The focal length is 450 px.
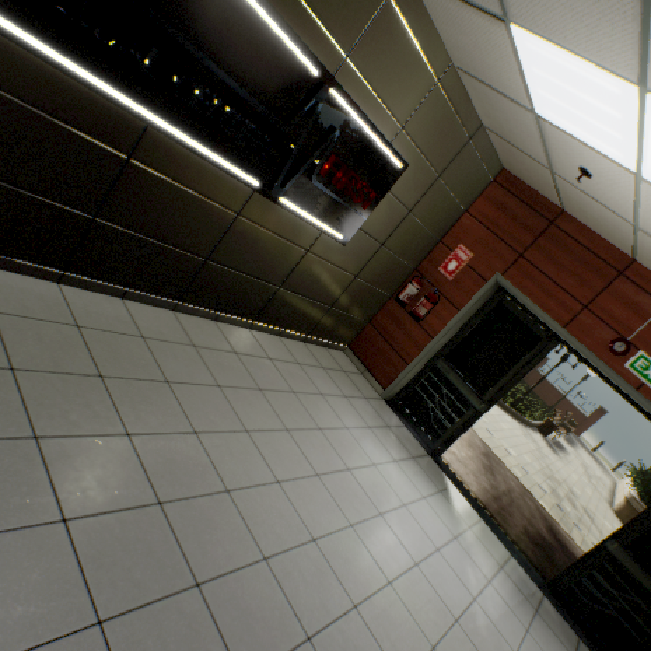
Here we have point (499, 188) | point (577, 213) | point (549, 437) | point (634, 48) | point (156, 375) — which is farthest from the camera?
point (549, 437)

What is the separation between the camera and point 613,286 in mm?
4855

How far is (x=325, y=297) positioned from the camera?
559 cm

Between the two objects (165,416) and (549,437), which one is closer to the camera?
(165,416)

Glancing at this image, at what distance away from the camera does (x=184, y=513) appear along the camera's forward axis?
99.9 inches

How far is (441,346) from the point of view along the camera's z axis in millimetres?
6097

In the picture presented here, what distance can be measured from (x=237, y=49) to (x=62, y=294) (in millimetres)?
2107

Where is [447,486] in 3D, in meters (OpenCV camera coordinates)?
(1.51, 1.99, 5.27)

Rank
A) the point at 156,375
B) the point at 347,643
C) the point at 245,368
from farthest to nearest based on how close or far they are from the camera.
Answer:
the point at 245,368, the point at 156,375, the point at 347,643

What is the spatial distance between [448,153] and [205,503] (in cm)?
435

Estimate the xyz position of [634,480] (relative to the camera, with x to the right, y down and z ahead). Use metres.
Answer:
(12.34, 6.21, 16.60)

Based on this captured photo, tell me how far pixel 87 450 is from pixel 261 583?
1215mm

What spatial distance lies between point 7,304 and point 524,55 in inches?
148

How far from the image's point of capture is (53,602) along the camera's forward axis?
1.79 metres

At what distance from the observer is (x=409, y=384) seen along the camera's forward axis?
20.6 ft

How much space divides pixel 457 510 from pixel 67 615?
4.16 metres

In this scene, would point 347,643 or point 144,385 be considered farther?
point 144,385

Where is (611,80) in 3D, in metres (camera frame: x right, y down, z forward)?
(1.61, -1.36, 2.54)

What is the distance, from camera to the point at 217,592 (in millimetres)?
2255

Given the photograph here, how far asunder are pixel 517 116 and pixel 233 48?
8.19 ft

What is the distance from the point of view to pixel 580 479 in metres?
15.0

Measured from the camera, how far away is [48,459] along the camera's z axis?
7.53 ft

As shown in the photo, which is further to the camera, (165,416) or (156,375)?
(156,375)
